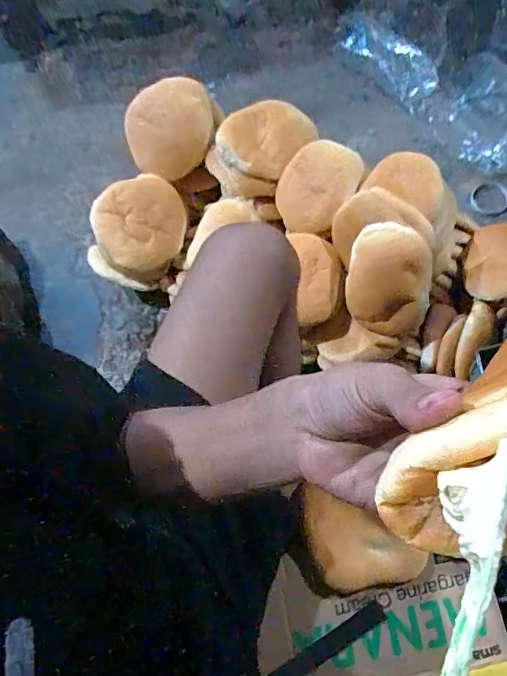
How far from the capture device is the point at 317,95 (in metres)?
1.41

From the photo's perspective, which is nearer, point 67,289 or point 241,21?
point 67,289

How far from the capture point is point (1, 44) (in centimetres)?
178.2

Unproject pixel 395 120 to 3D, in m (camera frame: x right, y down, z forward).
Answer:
(0.378, -0.524, 1.273)

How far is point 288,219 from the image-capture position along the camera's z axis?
93.7 centimetres

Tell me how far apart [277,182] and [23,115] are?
0.88 metres

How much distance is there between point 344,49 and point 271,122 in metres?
0.53

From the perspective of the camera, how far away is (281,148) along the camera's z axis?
98.4cm

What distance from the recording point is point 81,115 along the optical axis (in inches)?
58.95

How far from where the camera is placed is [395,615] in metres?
0.50

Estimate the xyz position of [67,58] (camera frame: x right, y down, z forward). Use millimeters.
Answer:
(-480, -774, 1773)

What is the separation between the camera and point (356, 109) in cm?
134.3

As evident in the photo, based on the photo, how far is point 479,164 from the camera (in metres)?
1.13

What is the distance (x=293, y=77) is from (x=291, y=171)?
1.969 ft

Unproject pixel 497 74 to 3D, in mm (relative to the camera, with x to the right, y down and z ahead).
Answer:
(617, -634, 1213)

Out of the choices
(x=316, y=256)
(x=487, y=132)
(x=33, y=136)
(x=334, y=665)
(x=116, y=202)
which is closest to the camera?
(x=334, y=665)

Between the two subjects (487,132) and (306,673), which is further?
(487,132)

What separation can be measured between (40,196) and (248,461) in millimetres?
1373

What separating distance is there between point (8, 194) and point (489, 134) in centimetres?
120.2

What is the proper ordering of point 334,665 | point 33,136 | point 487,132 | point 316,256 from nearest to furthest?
point 334,665 → point 316,256 → point 487,132 → point 33,136

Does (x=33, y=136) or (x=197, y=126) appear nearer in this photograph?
(x=197, y=126)

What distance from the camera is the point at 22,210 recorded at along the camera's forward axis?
1.48m

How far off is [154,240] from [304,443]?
2.673 feet
